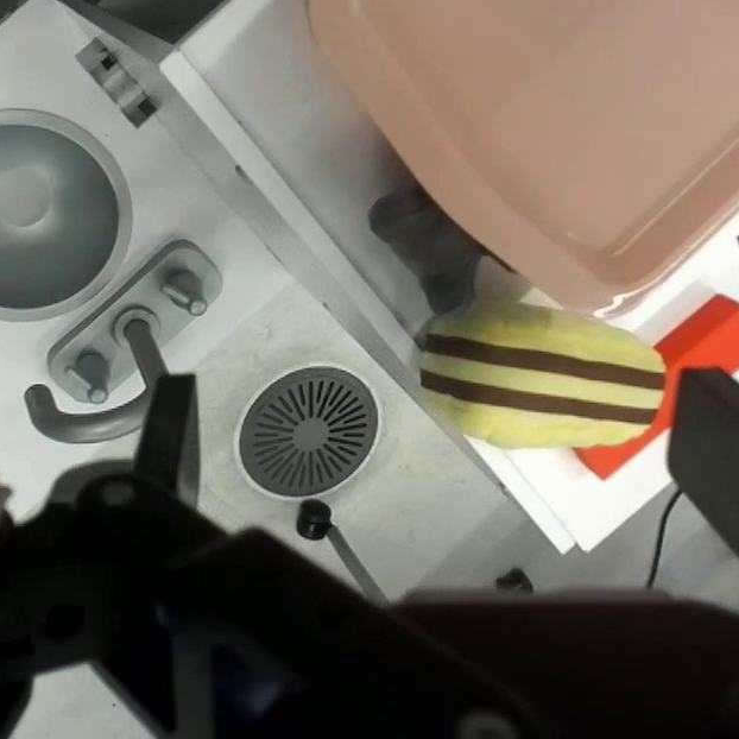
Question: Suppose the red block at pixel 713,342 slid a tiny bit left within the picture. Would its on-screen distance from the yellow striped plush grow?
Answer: No

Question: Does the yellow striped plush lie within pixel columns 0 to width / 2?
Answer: No

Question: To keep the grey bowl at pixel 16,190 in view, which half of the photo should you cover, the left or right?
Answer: Right

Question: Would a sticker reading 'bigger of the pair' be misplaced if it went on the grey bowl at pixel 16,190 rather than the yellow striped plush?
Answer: No

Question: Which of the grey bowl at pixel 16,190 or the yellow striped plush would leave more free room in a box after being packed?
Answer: The yellow striped plush

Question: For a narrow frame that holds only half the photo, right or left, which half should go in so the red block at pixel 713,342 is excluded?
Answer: Left

